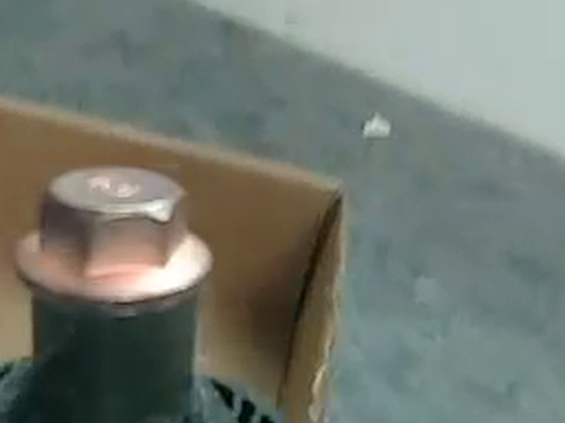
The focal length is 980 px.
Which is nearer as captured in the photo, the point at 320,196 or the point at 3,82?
the point at 320,196

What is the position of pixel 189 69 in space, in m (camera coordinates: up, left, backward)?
(0.056, 0.037, -0.389)

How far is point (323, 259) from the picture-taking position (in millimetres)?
270

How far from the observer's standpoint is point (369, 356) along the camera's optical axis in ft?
0.961

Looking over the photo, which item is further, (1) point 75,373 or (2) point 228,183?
(2) point 228,183

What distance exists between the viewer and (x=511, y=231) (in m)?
0.351

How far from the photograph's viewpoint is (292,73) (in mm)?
401

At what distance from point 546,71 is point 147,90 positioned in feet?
0.489

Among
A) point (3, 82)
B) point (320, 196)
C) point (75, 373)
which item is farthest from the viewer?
point (3, 82)

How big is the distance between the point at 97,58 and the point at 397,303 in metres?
0.157

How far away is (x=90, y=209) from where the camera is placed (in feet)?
0.314

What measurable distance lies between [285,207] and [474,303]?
0.085 meters

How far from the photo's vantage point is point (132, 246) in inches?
3.83

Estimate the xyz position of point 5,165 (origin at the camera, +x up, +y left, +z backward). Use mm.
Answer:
(13, 78, -271)

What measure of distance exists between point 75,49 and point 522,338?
199mm

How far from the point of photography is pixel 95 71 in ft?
1.233

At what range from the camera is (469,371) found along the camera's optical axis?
0.973ft

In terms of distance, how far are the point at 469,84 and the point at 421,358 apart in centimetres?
14.1

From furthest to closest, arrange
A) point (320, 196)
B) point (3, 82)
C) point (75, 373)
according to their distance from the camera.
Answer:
1. point (3, 82)
2. point (320, 196)
3. point (75, 373)

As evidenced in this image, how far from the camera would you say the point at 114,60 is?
384 millimetres

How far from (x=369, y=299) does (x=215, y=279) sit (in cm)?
5.3

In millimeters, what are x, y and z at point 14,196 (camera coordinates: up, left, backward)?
(4, 77, -278)
